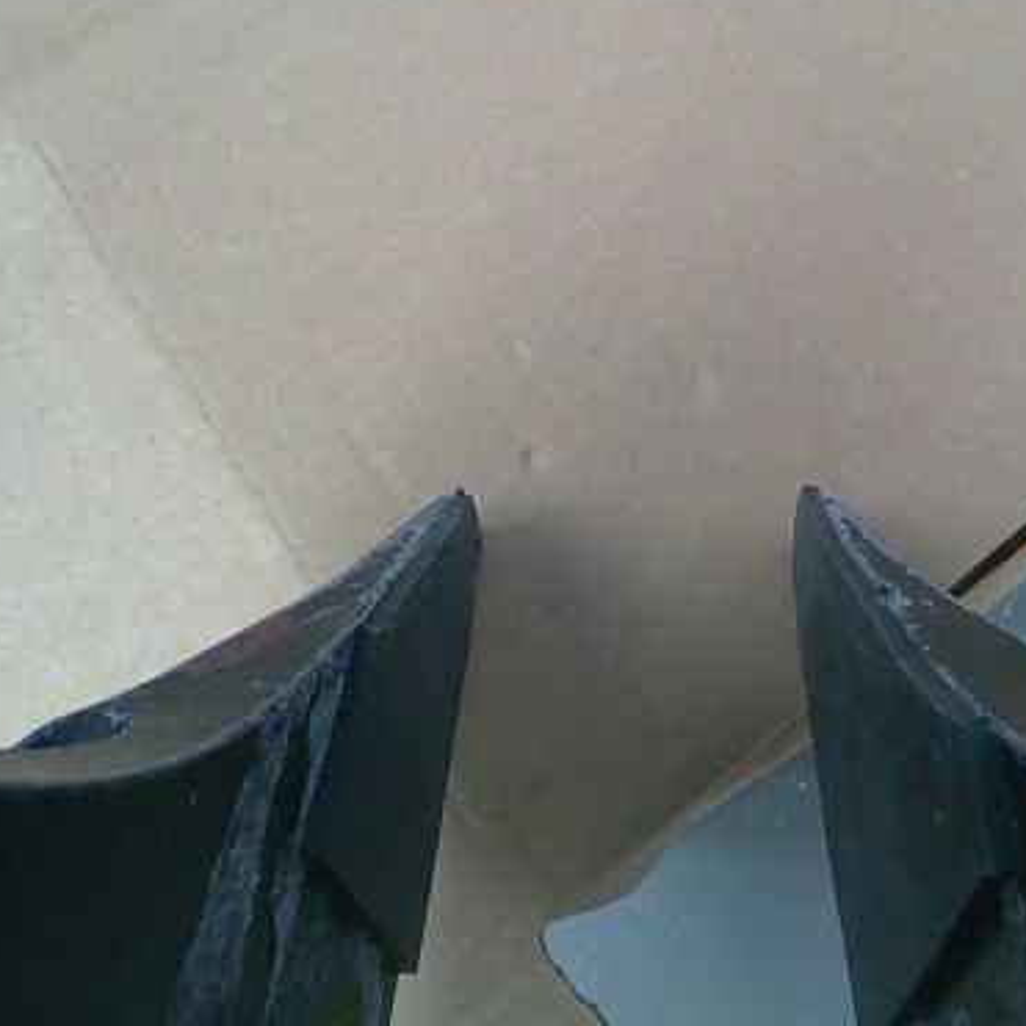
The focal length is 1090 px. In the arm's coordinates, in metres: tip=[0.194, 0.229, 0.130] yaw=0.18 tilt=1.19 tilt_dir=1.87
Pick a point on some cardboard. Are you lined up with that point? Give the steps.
Cardboard: at (327, 112)
Going straight down, the gripper lands at: (659, 531)
Gap right in the picture: about -0.059 m
Gap up in the picture: about 0.076 m
Picture right, in the arm's axes = (cos(yaw), sin(yaw)) = (cos(0.18), sin(0.18)) = (0.984, 0.179)
Picture up, in the arm's axes = (-sin(yaw), cos(yaw)) = (-0.179, 0.984)
Move = gap right * picture right + gap up * picture up = -0.059 * (0.984, 0.179) + 0.076 * (-0.179, 0.984) = (-0.072, 0.064) m
Goal = tip + move = (0.194, 0.229) + (-0.072, 0.064) = (0.122, 0.293) m
Length of the move = sqrt((-0.072)^2 + 0.064^2) = 0.096 m
Lined up (within 0.02 m)? 0.096 >= 0.02, so no
